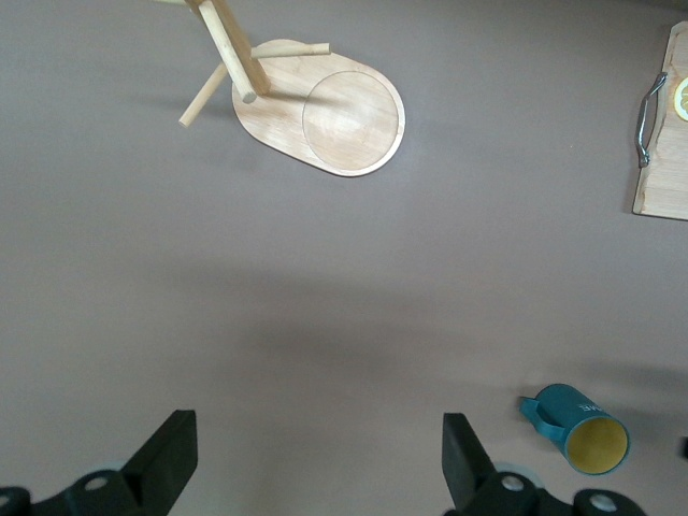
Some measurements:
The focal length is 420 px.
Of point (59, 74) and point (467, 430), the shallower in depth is point (467, 430).
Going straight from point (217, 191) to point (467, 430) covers 0.47 meters.
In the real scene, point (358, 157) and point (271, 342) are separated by 0.27 meters, point to point.
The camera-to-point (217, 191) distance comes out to 0.53 meters.
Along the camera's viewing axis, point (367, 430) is 0.59 meters out.
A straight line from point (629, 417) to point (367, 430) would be 0.38 meters long.
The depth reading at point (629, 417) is 0.60 meters.
